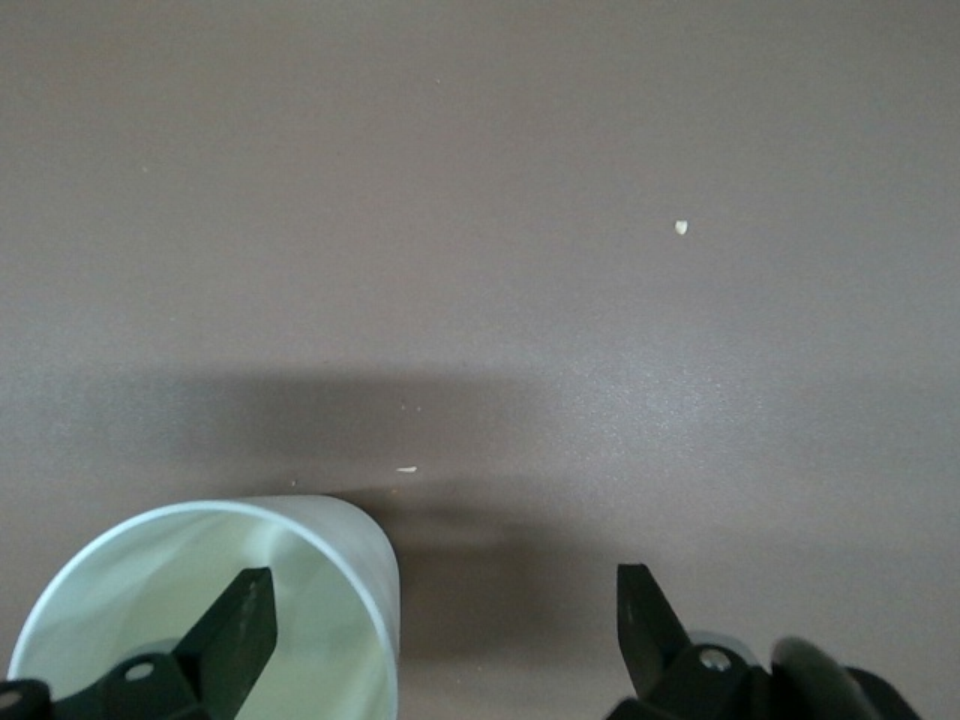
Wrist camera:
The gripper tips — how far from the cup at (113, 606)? approx. 3.2 inches
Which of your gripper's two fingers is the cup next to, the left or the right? The left finger
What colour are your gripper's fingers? Your gripper's fingers are black.
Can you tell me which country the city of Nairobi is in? Kenya
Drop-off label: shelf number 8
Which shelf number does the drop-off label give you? The label gives shelf number 8.
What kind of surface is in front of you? It is a plain, smooth, flat surface with a few small crumbs on it.
